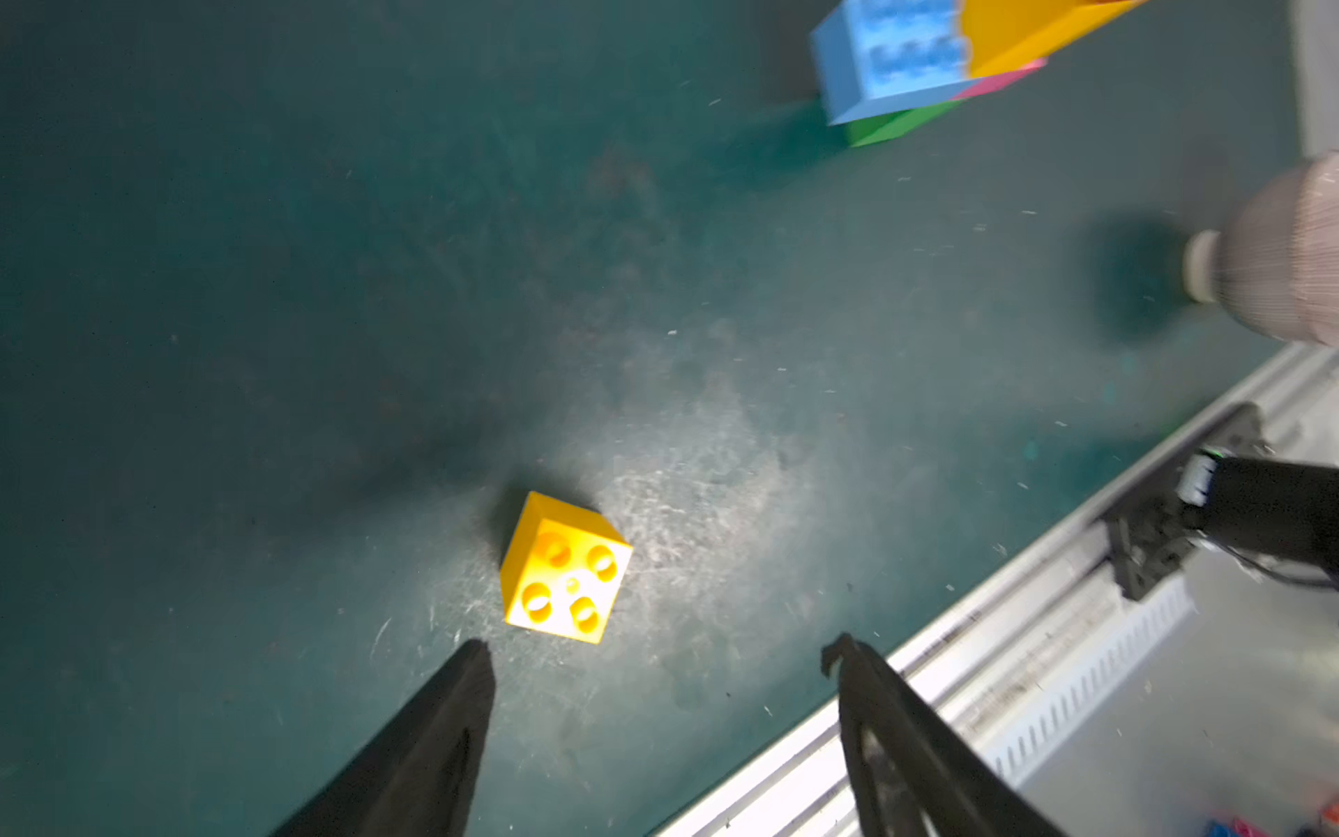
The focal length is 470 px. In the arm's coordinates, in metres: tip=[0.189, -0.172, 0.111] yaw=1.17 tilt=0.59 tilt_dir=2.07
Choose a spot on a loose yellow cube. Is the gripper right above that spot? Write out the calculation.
Loose yellow cube: pixel (566, 568)
Spot straight below the gripper: (596, 580)
Offset right in the picture ≈ -0.008 m
Offset up in the picture ≈ 0.004 m
Picture right, in the arm's axes = (cos(yaw), sin(yaw)) = (cos(1.17), sin(1.17)) = (0.390, 0.921)
Picture up, in the arm's axes = (-sin(yaw), cos(yaw)) = (-0.921, 0.390)
Move = offset right * picture right + offset up * picture up = -0.008 * (0.390, 0.921) + 0.004 * (-0.921, 0.390) = (-0.007, -0.006) m
Goal = tip + move = (0.189, -0.172) + (-0.007, -0.006) = (0.182, -0.178) m
Distance to move = sqrt((-0.007)^2 + (-0.006)^2) = 0.009 m
Lined up (within 0.02 m)? 0.009 < 0.02, so yes
